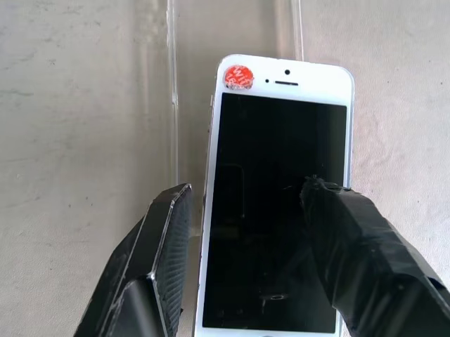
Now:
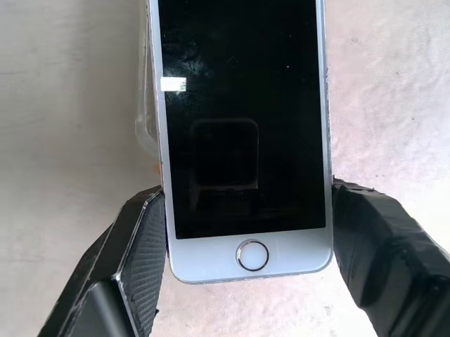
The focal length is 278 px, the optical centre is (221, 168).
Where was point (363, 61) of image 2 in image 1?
hidden
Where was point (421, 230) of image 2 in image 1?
on the gripper
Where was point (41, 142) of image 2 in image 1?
[32, 219]
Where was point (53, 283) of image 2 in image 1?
out of view
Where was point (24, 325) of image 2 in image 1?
out of view
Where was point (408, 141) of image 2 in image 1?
hidden
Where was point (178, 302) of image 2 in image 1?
out of view
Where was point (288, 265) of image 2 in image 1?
out of view
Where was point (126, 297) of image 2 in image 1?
on the gripper
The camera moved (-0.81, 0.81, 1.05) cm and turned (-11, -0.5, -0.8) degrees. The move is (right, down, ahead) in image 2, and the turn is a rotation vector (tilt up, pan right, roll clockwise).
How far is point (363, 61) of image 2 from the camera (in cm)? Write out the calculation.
In image 1: hidden, so can't triangulate
Depth ≈ 11.0 cm
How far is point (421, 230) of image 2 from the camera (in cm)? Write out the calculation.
In image 1: it moves with the camera, so can't triangulate
Depth ≈ 6.3 cm
